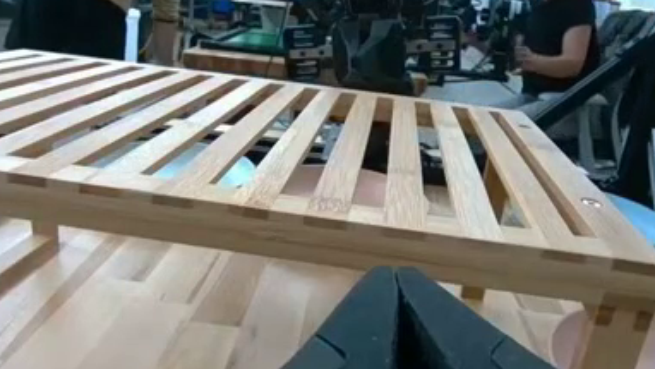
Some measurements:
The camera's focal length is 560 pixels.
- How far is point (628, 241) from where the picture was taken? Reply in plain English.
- Measured from the camera, point (628, 241) is 8.1 in away.
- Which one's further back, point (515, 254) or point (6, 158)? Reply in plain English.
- Between point (515, 254) and point (6, 158), the object deeper in the scene is point (6, 158).
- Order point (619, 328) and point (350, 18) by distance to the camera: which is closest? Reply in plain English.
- Of point (619, 328) and point (350, 18), the shallower in depth is point (619, 328).
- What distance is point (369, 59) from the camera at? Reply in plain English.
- From the look of it, point (369, 59) is 20.9 in from the camera.
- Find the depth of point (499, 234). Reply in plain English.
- Measured from the camera, point (499, 234) is 7.8 in away.
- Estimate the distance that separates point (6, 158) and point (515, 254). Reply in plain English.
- The segment joining point (6, 158) and point (515, 254) has a length of 7.8 in.
